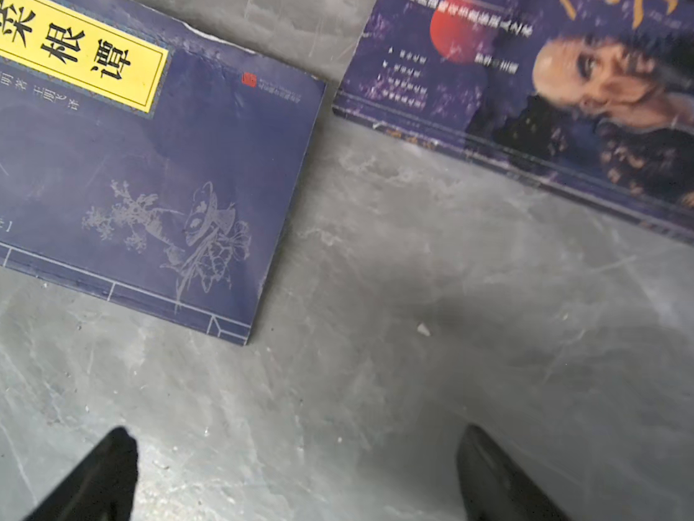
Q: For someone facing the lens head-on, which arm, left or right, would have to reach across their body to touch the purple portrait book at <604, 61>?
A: right
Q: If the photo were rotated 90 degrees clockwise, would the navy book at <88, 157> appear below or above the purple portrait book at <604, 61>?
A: above
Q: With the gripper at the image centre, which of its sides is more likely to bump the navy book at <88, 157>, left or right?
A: left
